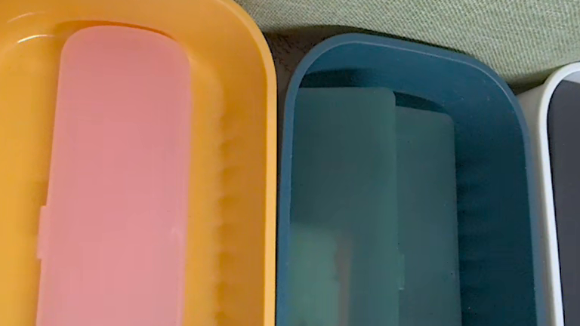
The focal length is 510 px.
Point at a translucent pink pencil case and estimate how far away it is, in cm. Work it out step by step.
Location: (114, 215)
Edges: (38, 248), (184, 256)
Span in the image = sqrt((184 - 38)^2 + (256 - 248)^2) = 146 px
Actual span: about 7.5 cm
Distance from the camera = focal length * actual span / span in the image = 510 * 7.5 / 146 = 26.2 cm
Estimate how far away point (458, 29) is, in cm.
28.6
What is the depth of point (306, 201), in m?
0.286
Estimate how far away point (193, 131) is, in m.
0.311
